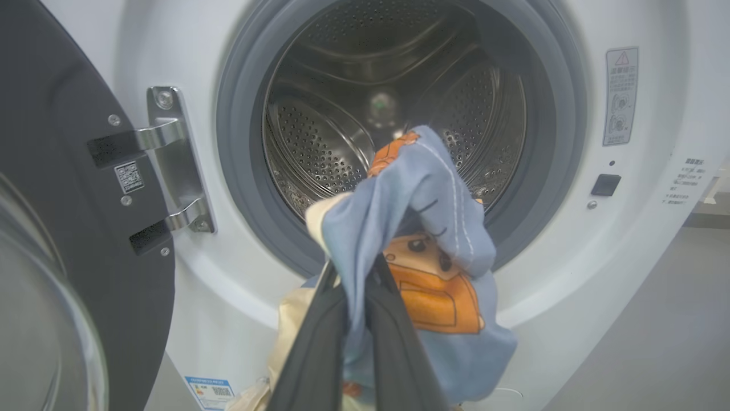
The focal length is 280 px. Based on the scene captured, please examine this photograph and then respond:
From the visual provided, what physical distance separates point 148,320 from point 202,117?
0.161m

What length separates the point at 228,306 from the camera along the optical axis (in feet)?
0.970

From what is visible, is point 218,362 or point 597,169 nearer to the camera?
point 597,169

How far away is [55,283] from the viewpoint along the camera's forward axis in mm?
143

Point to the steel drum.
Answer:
(393, 103)

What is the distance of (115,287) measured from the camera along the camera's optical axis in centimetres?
17.9

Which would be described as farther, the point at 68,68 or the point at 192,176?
the point at 192,176

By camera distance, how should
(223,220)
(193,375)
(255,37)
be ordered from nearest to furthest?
(255,37), (223,220), (193,375)

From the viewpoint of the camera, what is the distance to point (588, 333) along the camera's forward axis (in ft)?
1.055

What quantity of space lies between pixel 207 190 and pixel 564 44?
0.297m

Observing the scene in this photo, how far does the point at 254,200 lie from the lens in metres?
0.252

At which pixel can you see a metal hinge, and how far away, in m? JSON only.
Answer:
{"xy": [171, 165], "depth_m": 0.216}

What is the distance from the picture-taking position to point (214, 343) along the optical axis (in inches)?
12.92

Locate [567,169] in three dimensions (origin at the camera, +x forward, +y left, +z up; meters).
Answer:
(0.237, -0.175, 0.027)

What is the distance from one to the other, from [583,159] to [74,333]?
385mm

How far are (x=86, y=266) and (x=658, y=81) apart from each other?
0.409 metres

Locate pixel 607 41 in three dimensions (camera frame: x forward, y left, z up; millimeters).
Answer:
(187, -171, 112)

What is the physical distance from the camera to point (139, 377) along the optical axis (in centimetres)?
20.9

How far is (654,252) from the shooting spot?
0.264 m
